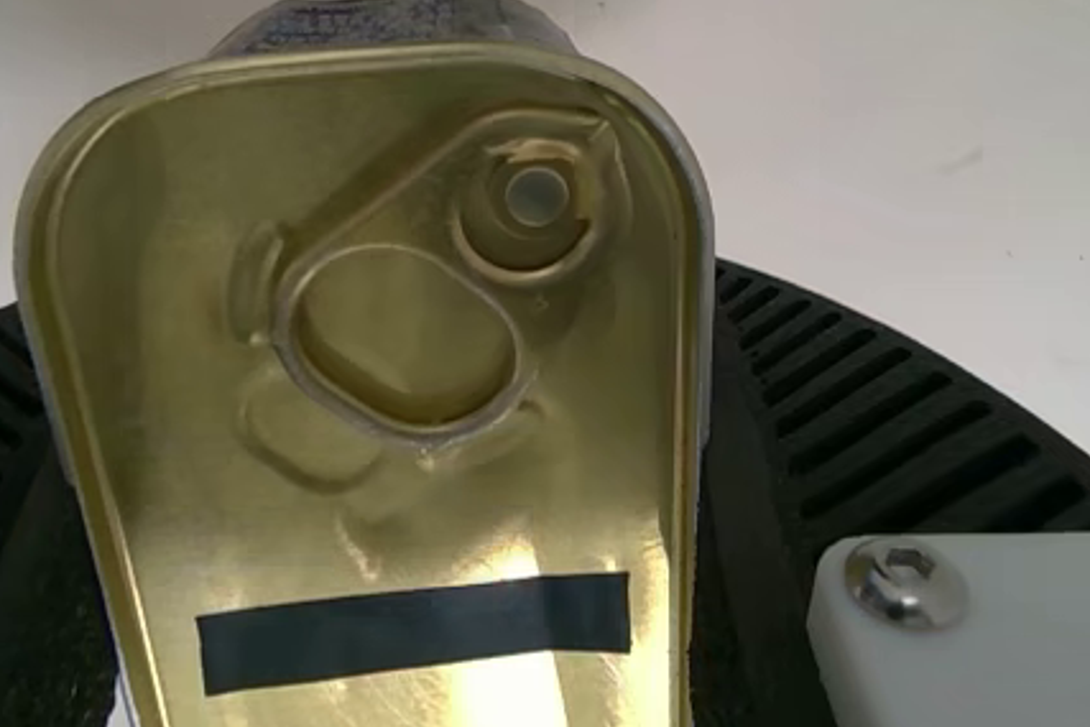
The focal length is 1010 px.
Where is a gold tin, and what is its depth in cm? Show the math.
Position in the image: (366, 307)
Edges: (59, 434), (700, 434)
Size in pixels = 700 - 59 = 641 px
Real size: about 5.3 cm
Depth = focal length * real size / size in pixels = 1010 * 5.3 / 641 = 8.4 cm
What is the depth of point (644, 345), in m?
0.083
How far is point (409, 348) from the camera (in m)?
0.082
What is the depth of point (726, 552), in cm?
7.4
